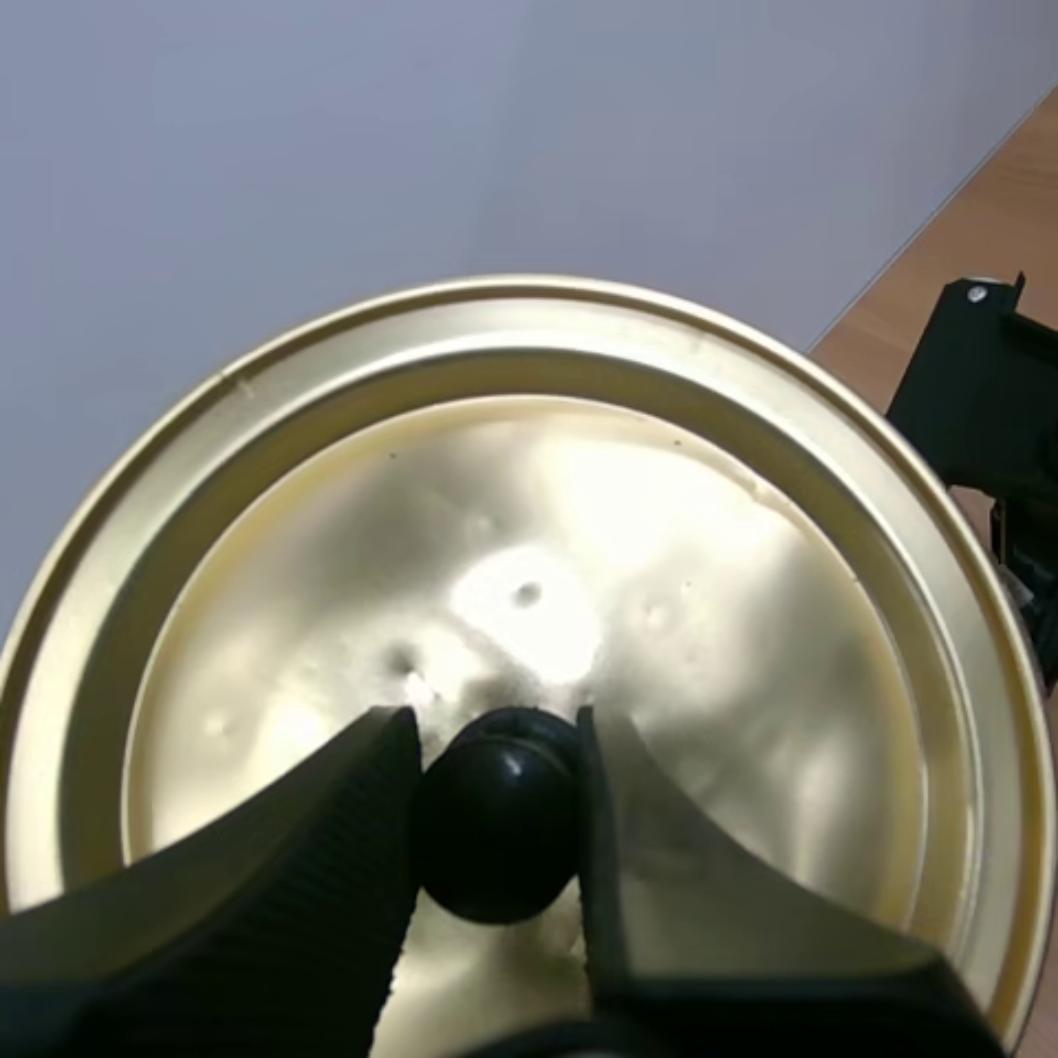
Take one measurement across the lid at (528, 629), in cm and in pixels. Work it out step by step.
Actual size ≈ 16.0 cm
Opposite edges: (40, 571), (1038, 691)
Size in the image = sqrt((1038 - 40)^2 + (691 - 571)^2) = 1005 px
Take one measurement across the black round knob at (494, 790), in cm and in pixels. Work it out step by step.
Actual size ≈ 2.8 cm
Opposite edges: (494, 713), (494, 922)
Size in the image = 922 - 713 = 209 px
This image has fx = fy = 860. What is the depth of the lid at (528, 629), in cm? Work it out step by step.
Depth = focal length * actual size / size in the image = 860 * 16.0 / 1005 = 13.7 cm
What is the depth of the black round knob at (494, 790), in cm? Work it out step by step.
Depth = focal length * actual size / size in the image = 860 * 2.8 / 209 = 11.5 cm
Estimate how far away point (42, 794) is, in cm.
13.3
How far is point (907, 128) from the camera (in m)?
0.531
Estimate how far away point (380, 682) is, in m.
0.146
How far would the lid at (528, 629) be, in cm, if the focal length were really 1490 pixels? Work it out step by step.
Depth = focal length * actual size / size in the image = 1490 * 16.0 / 1005 = 23.7 cm
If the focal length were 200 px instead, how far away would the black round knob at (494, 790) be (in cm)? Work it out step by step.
Depth = focal length * actual size / size in the image = 200 * 2.8 / 209 = 2.7 cm
